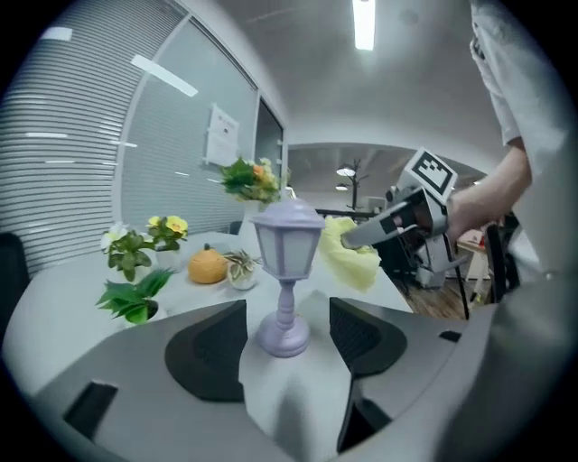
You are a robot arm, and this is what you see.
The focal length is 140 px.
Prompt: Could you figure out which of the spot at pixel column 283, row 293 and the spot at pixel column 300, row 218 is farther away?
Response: Between the spot at pixel column 300, row 218 and the spot at pixel column 283, row 293, the one that lies farther from the camera is the spot at pixel column 283, row 293.

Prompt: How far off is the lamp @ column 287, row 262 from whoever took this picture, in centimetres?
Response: In this image, the depth of the lamp @ column 287, row 262 is roughly 12.3 centimetres.

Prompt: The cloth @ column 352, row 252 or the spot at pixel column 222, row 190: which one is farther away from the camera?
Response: Measured from the camera, the farther of the cloth @ column 352, row 252 and the spot at pixel column 222, row 190 is the spot at pixel column 222, row 190.

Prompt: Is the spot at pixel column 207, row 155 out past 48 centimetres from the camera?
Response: Yes

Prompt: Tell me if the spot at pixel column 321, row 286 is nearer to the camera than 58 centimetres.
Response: Yes

